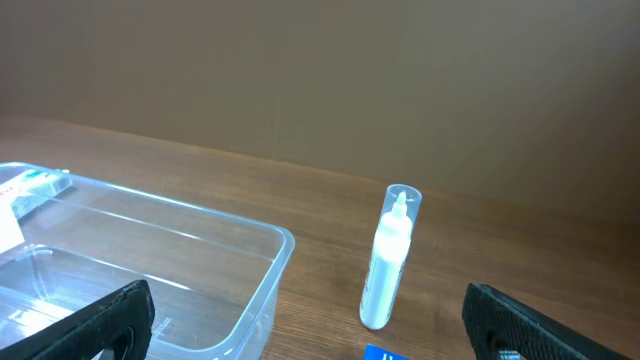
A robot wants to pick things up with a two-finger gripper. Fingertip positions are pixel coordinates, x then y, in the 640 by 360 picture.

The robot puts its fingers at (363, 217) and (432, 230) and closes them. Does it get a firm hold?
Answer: Yes

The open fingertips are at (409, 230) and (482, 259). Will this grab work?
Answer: No

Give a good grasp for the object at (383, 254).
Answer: [[363, 213], [427, 238]]

